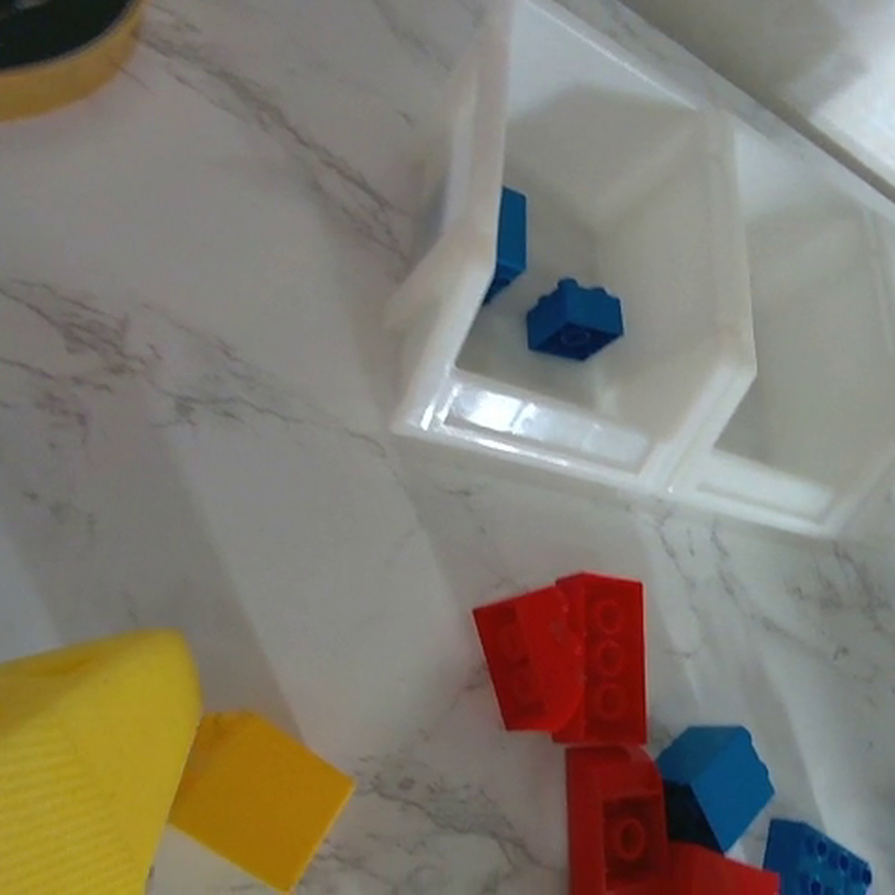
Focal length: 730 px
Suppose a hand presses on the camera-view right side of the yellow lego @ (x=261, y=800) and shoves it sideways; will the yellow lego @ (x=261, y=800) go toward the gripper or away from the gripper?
away from the gripper
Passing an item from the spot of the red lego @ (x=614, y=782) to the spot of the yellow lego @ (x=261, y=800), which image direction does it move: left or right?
left
